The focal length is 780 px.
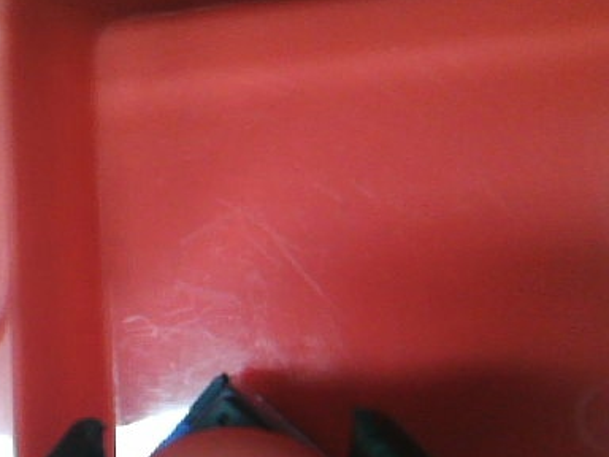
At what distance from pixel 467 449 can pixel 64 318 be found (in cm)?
9.6

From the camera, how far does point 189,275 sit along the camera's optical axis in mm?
189

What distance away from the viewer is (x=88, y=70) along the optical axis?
196mm

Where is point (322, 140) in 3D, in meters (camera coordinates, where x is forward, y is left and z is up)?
(0.195, -0.004, 0.022)

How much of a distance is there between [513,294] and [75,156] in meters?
0.109

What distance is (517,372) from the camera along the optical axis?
184mm

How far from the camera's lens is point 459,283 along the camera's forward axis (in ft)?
0.618

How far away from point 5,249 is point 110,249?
3.3cm

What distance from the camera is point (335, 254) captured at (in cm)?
19.0

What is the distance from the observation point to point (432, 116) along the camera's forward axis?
0.196 metres

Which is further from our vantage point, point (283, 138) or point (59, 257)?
point (283, 138)

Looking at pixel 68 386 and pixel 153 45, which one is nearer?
pixel 68 386

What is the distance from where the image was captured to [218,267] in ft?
0.622

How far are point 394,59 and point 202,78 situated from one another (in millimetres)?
48

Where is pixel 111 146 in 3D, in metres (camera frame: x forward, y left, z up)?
(0.196, 0.049, 0.021)

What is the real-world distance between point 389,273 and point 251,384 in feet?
0.139

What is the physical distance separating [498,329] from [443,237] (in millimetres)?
25

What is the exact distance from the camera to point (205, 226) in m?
0.192

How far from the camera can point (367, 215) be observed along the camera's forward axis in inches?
7.55

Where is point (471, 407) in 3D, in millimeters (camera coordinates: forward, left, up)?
(182, -38, -41)

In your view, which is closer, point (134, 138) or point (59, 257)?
point (59, 257)
